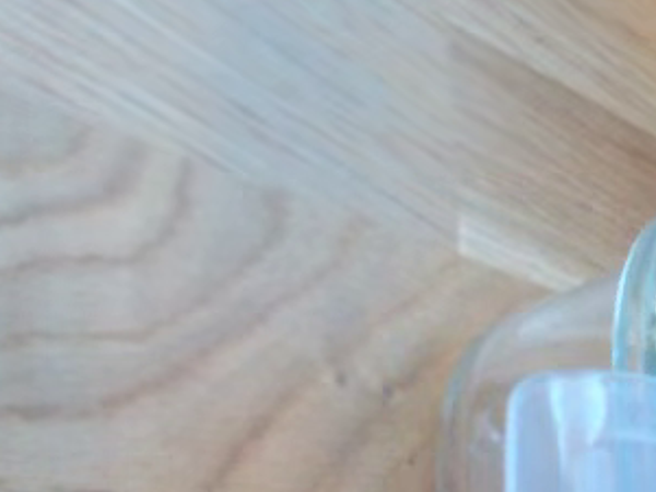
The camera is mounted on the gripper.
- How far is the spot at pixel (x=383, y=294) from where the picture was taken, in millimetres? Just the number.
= 237
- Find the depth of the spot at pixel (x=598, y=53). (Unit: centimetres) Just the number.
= 32.0
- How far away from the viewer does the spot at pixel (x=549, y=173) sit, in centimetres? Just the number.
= 28.9
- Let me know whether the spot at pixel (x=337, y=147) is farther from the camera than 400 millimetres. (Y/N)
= N
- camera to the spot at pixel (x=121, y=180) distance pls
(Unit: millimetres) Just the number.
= 197
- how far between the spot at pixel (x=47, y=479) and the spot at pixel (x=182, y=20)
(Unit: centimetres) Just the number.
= 7.8
